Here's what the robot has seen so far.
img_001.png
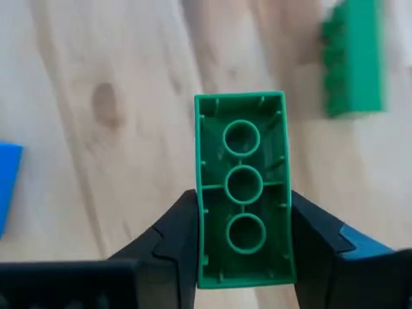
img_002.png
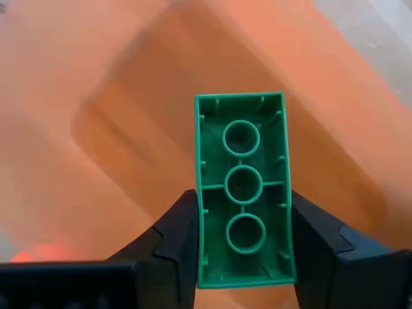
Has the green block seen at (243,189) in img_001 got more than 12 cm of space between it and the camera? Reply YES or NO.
NO
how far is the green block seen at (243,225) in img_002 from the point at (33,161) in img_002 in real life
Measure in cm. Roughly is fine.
They're about 14 cm apart.
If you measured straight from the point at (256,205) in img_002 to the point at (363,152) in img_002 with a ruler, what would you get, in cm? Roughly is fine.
I get 9 cm.
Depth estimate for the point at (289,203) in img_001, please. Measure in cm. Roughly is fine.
It's about 9 cm away.
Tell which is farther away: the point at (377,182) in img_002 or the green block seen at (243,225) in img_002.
It would be the point at (377,182) in img_002.
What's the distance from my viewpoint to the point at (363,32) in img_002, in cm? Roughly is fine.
Close to 14 cm.
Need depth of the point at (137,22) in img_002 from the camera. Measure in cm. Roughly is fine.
The depth is 15 cm.
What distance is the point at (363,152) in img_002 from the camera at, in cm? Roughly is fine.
Maybe 15 cm.
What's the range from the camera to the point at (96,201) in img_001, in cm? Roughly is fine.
Estimated at 18 cm.
